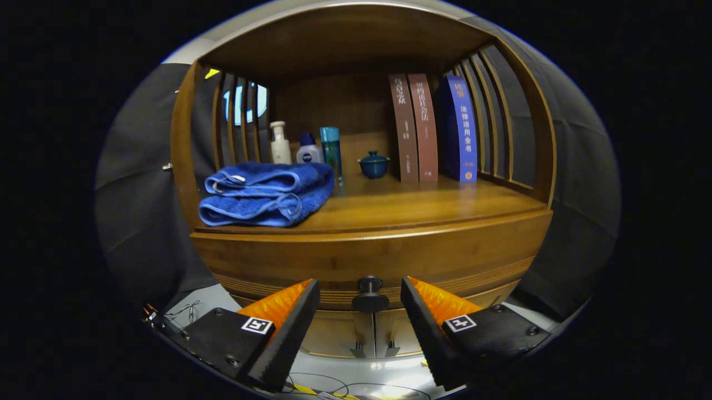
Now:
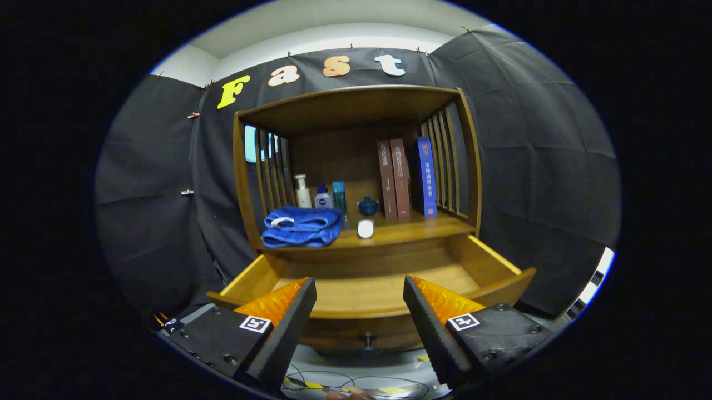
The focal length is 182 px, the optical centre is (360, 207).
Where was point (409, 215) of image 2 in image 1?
[437, 179]
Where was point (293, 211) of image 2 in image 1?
[255, 169]
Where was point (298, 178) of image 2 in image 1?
[273, 125]
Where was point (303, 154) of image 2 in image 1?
[288, 104]
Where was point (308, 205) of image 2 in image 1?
[284, 162]
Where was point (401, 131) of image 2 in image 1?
[419, 78]
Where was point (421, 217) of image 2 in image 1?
[454, 183]
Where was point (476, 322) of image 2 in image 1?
on the gripper
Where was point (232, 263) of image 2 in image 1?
hidden
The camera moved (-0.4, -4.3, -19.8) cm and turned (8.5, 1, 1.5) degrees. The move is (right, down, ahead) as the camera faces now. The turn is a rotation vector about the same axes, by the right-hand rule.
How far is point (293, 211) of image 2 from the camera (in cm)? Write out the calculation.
Match in image 1: (255, 169)
Lens distortion: too large to triangulate
Depth ≈ 47.7 cm
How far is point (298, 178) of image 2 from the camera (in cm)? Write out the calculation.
Match in image 1: (273, 125)
Lens distortion: too large to triangulate
Depth ≈ 55.9 cm
